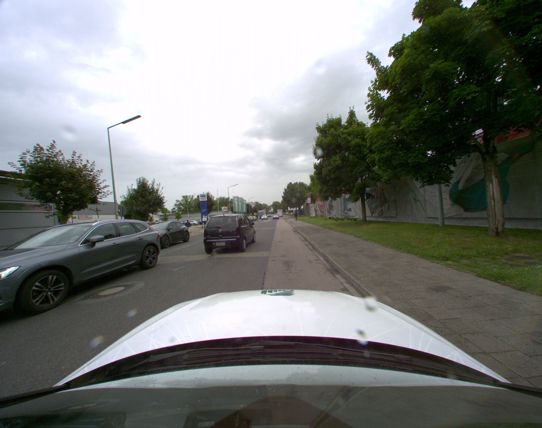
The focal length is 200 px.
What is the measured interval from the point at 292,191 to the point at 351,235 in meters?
49.8

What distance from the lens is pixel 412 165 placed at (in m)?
7.34

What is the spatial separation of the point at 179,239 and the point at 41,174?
7994 millimetres

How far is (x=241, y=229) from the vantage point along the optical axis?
8.05 meters

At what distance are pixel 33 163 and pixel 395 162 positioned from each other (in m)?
18.7

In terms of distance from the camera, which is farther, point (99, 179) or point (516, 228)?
point (99, 179)

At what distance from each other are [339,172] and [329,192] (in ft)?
6.73

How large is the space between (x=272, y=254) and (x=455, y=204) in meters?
9.86

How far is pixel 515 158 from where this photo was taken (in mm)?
7550

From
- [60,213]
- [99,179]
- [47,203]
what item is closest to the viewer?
[47,203]

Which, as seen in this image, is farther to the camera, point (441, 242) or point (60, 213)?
point (60, 213)

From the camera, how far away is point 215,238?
7842 mm

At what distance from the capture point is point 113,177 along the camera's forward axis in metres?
14.1

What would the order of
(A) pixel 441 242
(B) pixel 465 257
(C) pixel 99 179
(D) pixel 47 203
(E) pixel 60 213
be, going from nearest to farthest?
(B) pixel 465 257
(A) pixel 441 242
(D) pixel 47 203
(E) pixel 60 213
(C) pixel 99 179

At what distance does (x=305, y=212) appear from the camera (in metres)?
70.2

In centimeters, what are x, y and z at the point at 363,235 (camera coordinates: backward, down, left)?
(-961, 106, -420)

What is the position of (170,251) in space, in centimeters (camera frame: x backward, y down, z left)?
(-1008, 190, 517)

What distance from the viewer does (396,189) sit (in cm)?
1527

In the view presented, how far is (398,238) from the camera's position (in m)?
7.82

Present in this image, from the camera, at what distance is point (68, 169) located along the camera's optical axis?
11.6 meters

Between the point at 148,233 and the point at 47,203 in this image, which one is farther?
the point at 47,203

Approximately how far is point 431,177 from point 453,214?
15.3 feet

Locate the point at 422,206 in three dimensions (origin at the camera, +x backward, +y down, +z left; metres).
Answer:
(-12.66, -0.37, -9.25)
